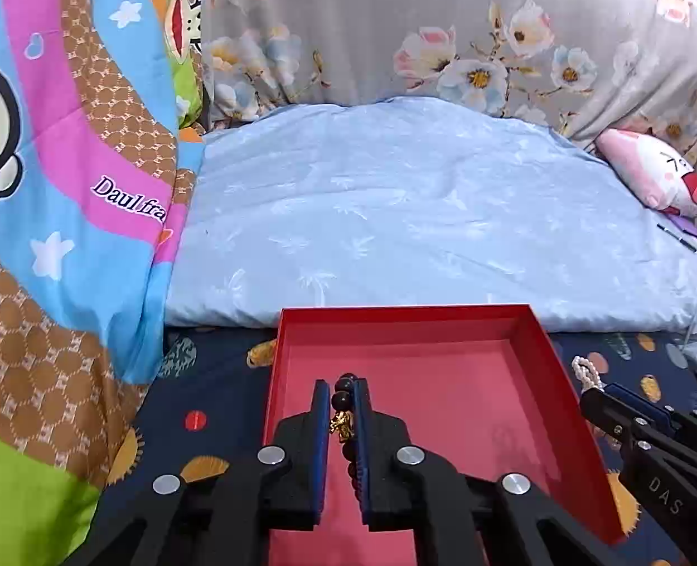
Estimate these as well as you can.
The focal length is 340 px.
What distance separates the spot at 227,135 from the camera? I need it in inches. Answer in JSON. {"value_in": 28.1}
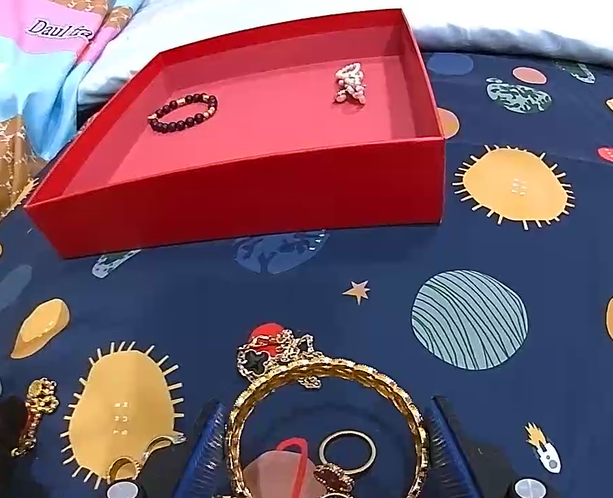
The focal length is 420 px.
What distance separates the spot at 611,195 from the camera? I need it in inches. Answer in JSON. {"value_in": 7.8}
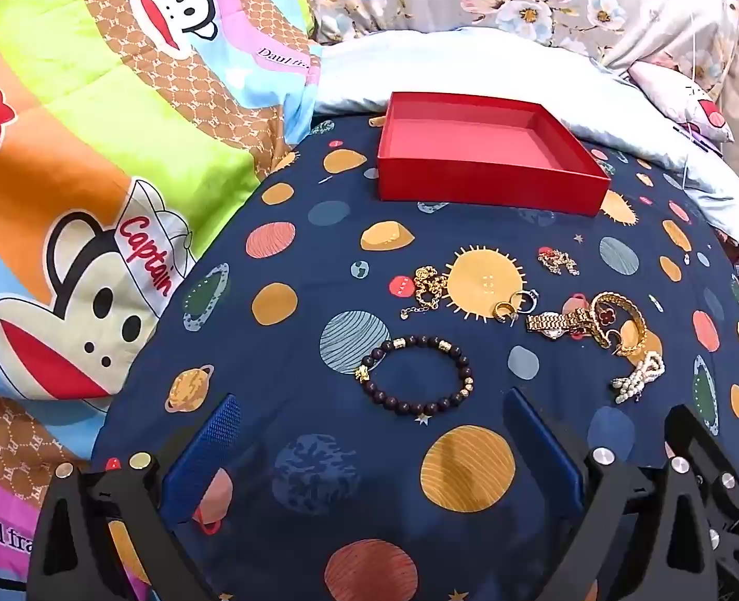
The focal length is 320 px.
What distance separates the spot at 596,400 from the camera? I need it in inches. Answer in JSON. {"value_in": 6.6}
